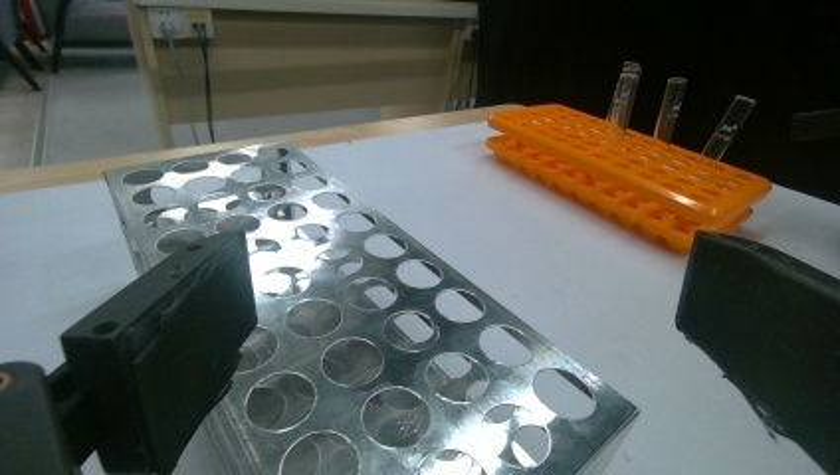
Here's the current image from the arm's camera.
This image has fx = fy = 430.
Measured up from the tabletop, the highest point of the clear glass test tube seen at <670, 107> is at 11.6 centimeters.
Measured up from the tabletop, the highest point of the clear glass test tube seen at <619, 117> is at 11.1 centimeters.
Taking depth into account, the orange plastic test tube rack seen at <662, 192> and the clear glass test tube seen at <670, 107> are 10.7 centimeters apart.
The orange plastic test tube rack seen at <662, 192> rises 5.1 centimeters from the tabletop.
